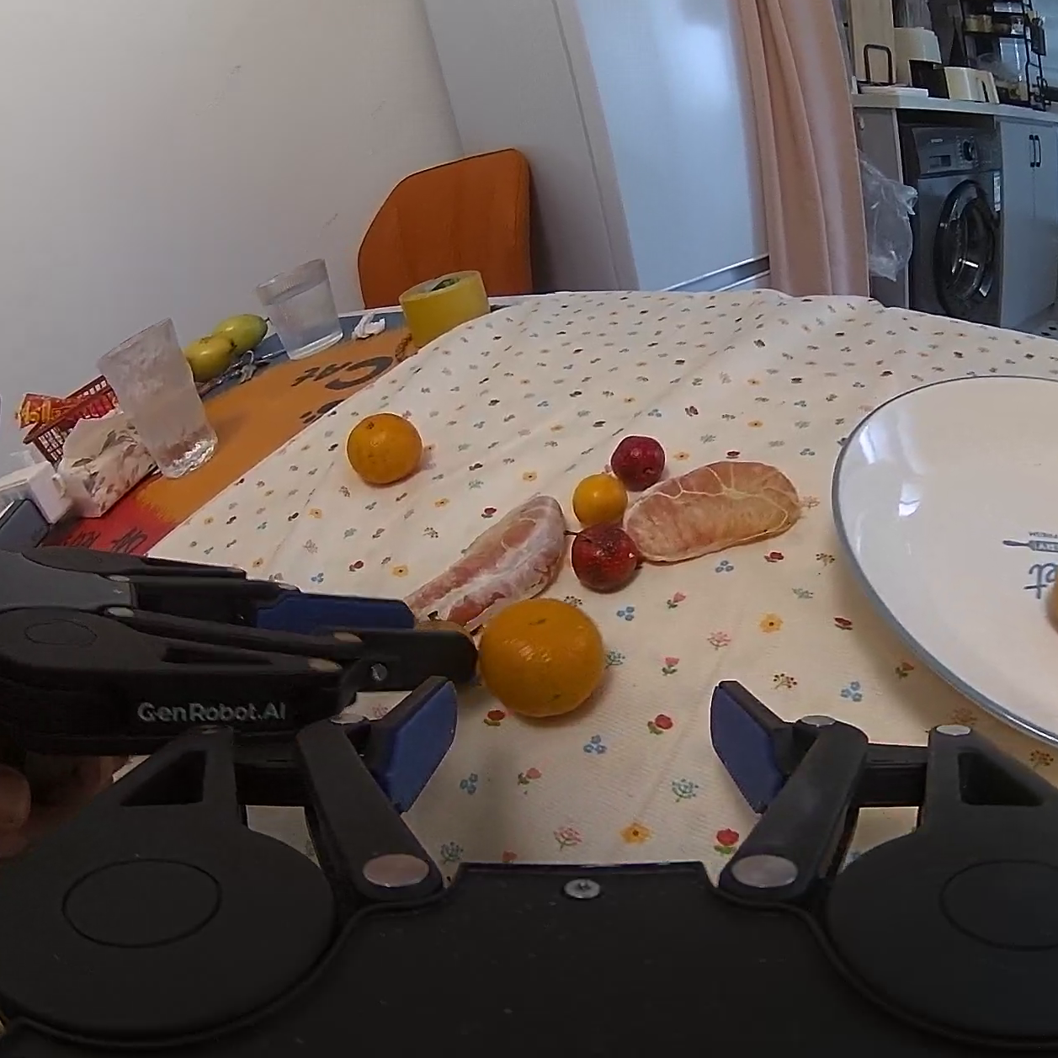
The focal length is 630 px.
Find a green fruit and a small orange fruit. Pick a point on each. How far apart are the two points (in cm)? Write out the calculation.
Green fruit: pixel (243, 327), depth ~ 74.5 cm
Small orange fruit: pixel (598, 498), depth ~ 26.9 cm
Gap across the image ~ 55.1 cm
Depth gap = 74.5 - 26.9 = 47.6 cm
Total distance = sqrt(gap across the image**2 + depth gap**2) = sqrt(55.1**2 + 47.6**2) = 72.8 cm
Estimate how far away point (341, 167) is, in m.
1.10
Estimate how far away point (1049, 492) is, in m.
0.22
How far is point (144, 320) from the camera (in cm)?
99.2
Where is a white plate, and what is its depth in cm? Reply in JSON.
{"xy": [968, 487], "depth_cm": 23.0}
